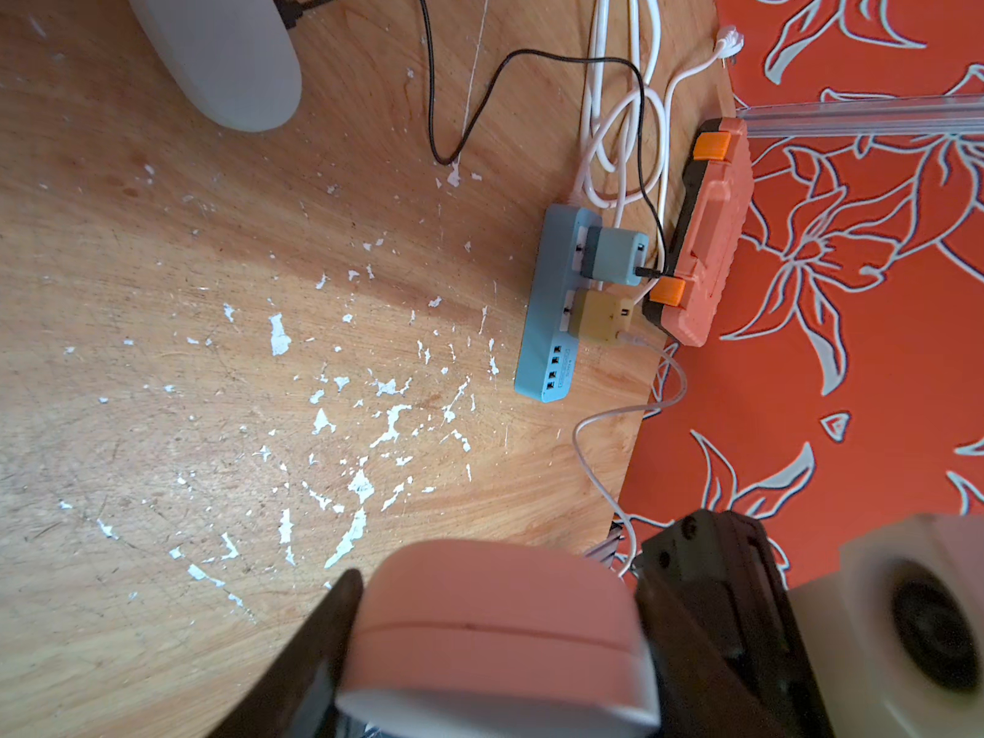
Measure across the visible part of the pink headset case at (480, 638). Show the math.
Physical span ≈ 5.1 cm
Opposite edges: (350, 638), (643, 638)
Span in pixels = 643 − 350 = 293 px
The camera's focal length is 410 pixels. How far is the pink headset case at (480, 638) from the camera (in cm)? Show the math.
Distance = focal length × physical span / span in pixels = 410 × 5.1 / 293 = 7.1 cm
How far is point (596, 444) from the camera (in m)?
0.57
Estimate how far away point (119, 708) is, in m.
0.19
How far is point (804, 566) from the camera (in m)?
0.62
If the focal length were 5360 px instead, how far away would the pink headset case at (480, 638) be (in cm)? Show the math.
Distance = focal length × physical span / span in pixels = 5360 × 5.1 / 293 = 93.3 cm
